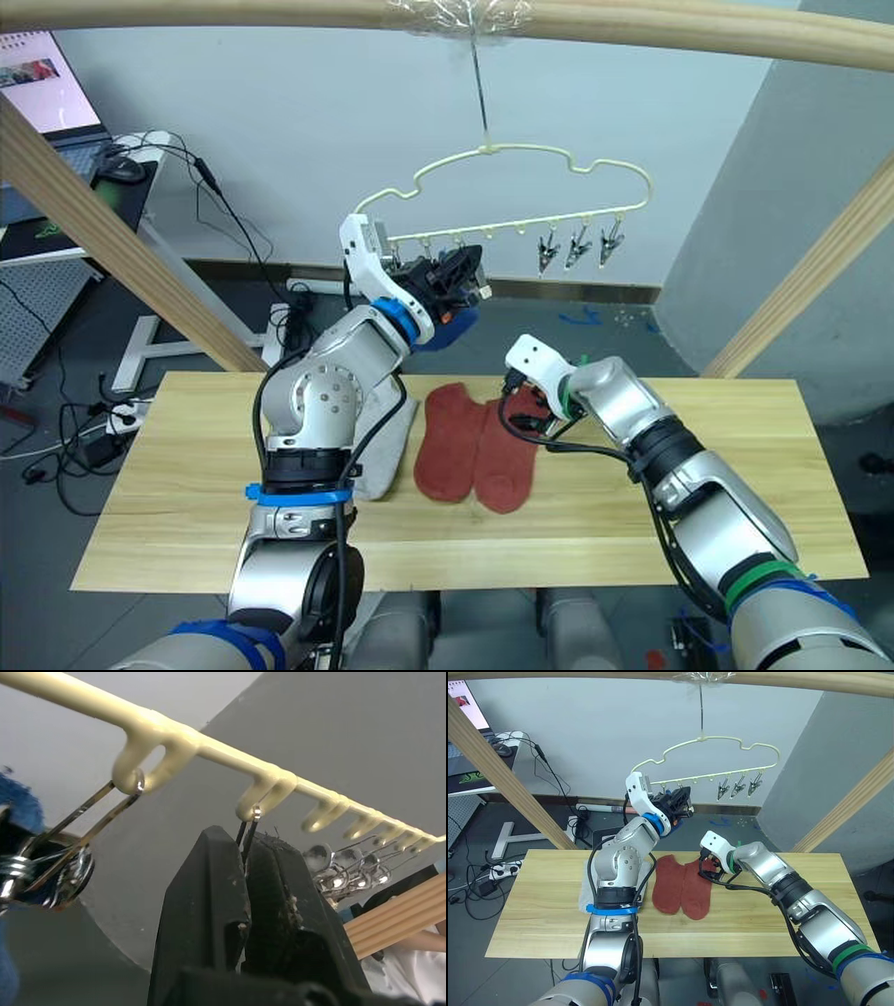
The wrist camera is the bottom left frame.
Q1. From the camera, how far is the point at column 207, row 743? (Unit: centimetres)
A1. 8.3 cm from the camera.

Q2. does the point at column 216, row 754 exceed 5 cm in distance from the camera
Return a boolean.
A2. true

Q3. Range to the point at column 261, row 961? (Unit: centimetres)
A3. About 7.3 cm.

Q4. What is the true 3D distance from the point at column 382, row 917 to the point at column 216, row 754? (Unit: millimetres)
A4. About 412 mm.

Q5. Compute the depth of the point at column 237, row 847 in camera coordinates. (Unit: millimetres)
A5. Roughly 84 mm from the viewpoint.

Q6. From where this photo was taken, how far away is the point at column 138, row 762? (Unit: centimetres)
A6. The depth is 8.1 cm.

